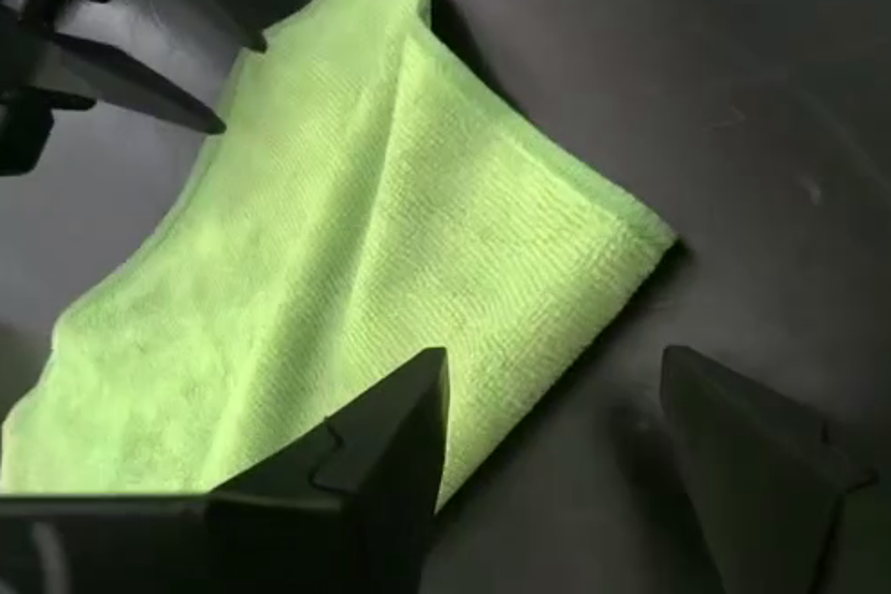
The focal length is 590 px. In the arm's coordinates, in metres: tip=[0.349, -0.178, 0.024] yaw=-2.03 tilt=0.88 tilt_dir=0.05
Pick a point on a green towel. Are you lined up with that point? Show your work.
Green towel: pixel (389, 227)
Where the gripper would land if it went straight down: (637, 410)
Error right in the image ≈ -0.064 m
Error up in the image ≈ 0.058 m
Image right, in the arm's axes = (cos(yaw), sin(yaw)) = (cos(-2.03), sin(-2.03)) = (-0.443, -0.896)
Image up, in the arm's axes = (-sin(yaw), cos(yaw)) = (0.896, -0.443)
Move = error right × image right + error up × image up = -0.064 × (-0.443, -0.896) + 0.058 × (0.896, -0.443) = (0.080, 0.032) m
Goal = tip + move = (0.349, -0.178) + (0.080, 0.032) = (0.429, -0.146) m
Distance to move = √(0.080² + 0.032²) = 0.086 m
Lined up (within 0.02 m)? 0.086 ≥ 0.02, so no
